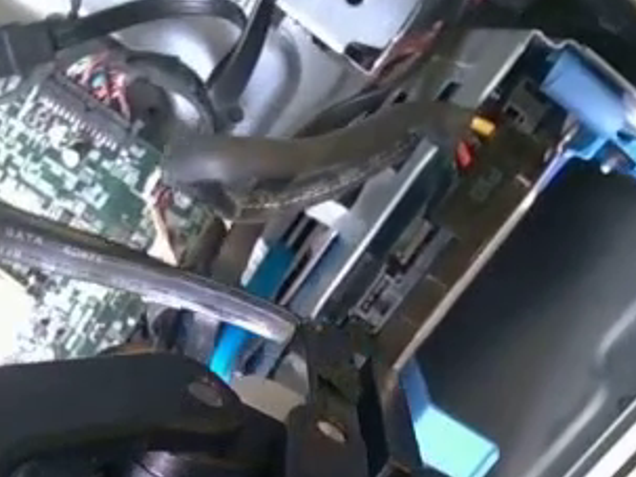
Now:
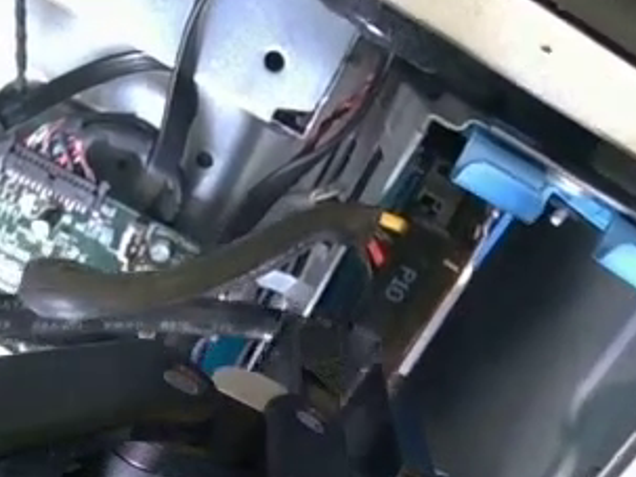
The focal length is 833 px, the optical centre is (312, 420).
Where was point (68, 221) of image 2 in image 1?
[95, 157]
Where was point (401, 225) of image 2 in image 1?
[490, 129]
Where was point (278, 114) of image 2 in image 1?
[349, 48]
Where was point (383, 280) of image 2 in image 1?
[469, 180]
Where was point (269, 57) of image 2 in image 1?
out of view
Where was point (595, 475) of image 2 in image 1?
[631, 400]
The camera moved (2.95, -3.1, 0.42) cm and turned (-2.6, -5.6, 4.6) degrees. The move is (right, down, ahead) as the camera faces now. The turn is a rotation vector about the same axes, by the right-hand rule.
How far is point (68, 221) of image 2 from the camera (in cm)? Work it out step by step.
Match in image 1: (95, 157)
Lens distortion: small
Without the rotation = (95, 157) rotated by (2.6, 5.6, -4.6) degrees = (156, 136)
Disparity in x = 156 - 68 = 88 px
Pixels from centre = 156 - 312 = -156 px
Depth = (focal length × move right - pixels from centre × move ahead) / disparity = (833 × 2.95 - (-156) × 0.42) / 88 = (2457.35 - (-65.52)) / 88 = 2522.87 / 88 = 28.7 cm
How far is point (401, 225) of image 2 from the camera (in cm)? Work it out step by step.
Match in image 1: (490, 129)
Lens distortion: small
Without the rotation = (490, 129) rotated by (2.6, 5.6, -4.6) degrees = (554, 61)
Disparity in y = 61 - 225 = -164 px
Pixels from centre = 61 - 420 = -359 px
Depth = (focal length × move down - pixels from centre × move ahead) / disparity = (833 × (-3.1) - (-359) × 0.42) / (-164) = (-2582.3 - (-150.78)) / (-164) = -2431.52 / (-164) = 14.8 cm
